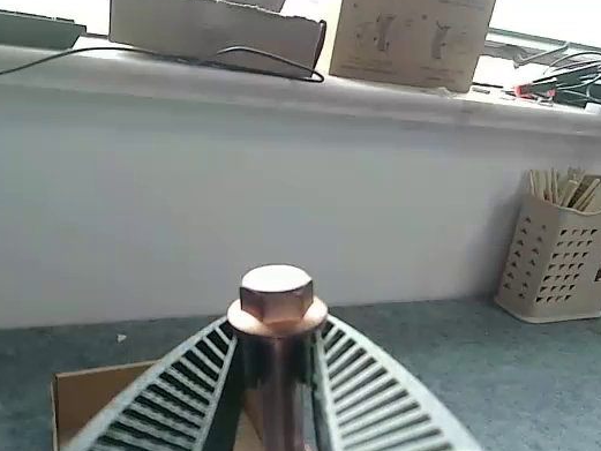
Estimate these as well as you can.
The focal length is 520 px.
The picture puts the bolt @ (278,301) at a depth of 0.117 meters.
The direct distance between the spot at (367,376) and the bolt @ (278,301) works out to 0.026 meters.
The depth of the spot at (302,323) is 0.118 meters.
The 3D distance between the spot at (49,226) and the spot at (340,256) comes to 0.316 meters.
